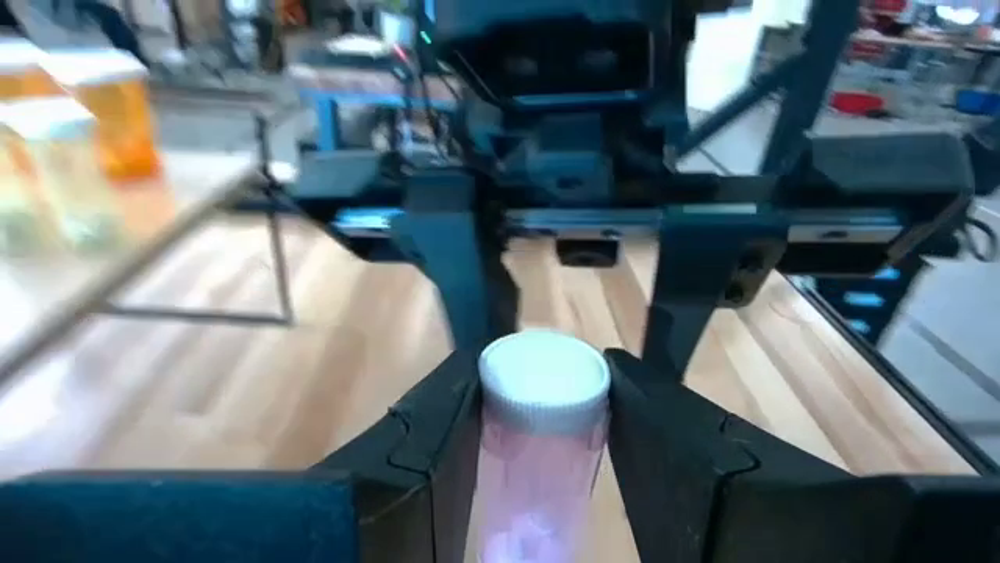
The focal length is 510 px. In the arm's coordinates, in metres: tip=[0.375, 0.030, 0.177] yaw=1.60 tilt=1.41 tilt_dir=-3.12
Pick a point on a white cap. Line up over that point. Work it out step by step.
White cap: pixel (544, 380)
Where the gripper would land: (549, 373)
Offset right in the picture ≈ -0.002 m
Offset up in the picture ≈ -0.011 m
Picture right, in the arm's axes = (cos(yaw), sin(yaw)) = (cos(1.60), sin(1.60)) = (-0.029, 1.000)
Picture up, in the arm's axes = (-sin(yaw), cos(yaw)) = (-1.000, -0.029)
Move = offset right · picture right + offset up · picture up = -0.002 · (-0.029, 1.000) + (-0.011) · (-1.000, -0.029) = (0.011, -0.002) m
Target = tip + move = (0.375, 0.030) + (0.011, -0.002) = (0.386, 0.028) m
Length of the move = √(0.011² + (-0.002)²) = 0.011 m
Lined up to begin with (within 0.02 m)? 0.011 < 0.02, so yes
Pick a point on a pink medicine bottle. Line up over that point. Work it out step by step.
Pink medicine bottle: pixel (538, 454)
Where the gripper would land: (549, 373)
Offset right in the picture ≈ -0.003 m
Offset up in the picture ≈ -0.018 m
Picture right, in the arm's axes = (cos(yaw), sin(yaw)) = (cos(1.60), sin(1.60)) = (-0.029, 1.000)
Picture up, in the arm's axes = (-sin(yaw), cos(yaw)) = (-1.000, -0.029)
Move = offset right · picture right + offset up · picture up = -0.003 · (-0.029, 1.000) + (-0.018) · (-1.000, -0.029) = (0.018, -0.002) m
Target = tip + move = (0.375, 0.030) + (0.018, -0.002) = (0.393, 0.028) m
Length of the move = √(0.018² + (-0.002)²) = 0.018 m
Lined up to begin with (within 0.02 m)? 0.018 < 0.02, so yes
